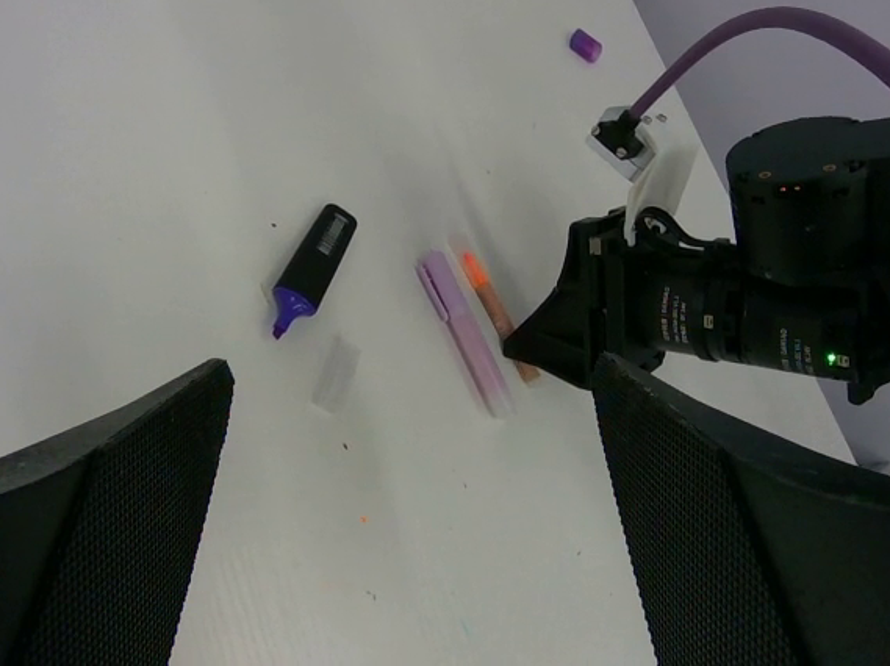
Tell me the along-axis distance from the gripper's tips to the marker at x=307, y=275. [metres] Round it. About 0.15 metres.
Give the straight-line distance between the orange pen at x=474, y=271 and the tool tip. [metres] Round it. About 0.29 metres.
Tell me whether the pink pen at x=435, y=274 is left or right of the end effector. Right.
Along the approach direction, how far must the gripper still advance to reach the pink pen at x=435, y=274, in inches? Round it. About 7 inches.
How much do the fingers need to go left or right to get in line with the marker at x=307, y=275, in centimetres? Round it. Left by 6 centimetres.
